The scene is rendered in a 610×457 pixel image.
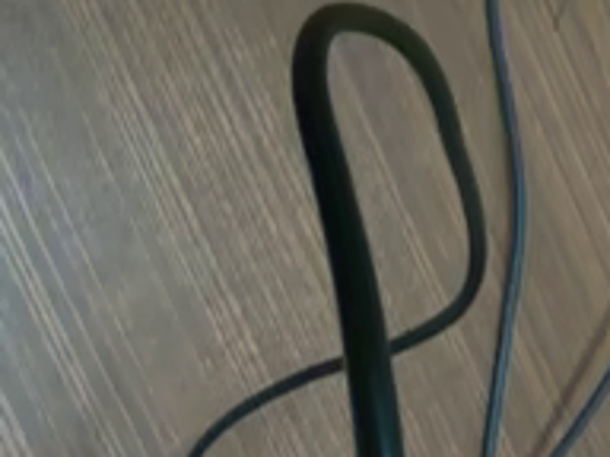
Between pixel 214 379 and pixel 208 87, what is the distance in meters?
0.09

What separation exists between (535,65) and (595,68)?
0.103 feet

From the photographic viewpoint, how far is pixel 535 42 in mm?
405

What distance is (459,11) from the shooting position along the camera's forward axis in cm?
39.1

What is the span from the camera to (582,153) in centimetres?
40.7

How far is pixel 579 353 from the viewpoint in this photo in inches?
15.36

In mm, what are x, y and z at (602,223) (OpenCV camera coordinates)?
(120, -2, 405)

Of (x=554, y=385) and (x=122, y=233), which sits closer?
(x=122, y=233)

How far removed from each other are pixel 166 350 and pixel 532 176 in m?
0.16

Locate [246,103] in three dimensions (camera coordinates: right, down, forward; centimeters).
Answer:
(-1.9, -4.2, 34.7)

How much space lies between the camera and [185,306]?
327 mm

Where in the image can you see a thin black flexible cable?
[322, 128]

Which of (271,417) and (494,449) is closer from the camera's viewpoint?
(271,417)

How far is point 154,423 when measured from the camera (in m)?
0.32

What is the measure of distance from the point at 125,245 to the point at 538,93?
17.7 cm

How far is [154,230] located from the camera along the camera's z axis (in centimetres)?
32.7

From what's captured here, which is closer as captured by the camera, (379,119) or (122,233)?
(122,233)

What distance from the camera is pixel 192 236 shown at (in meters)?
0.33
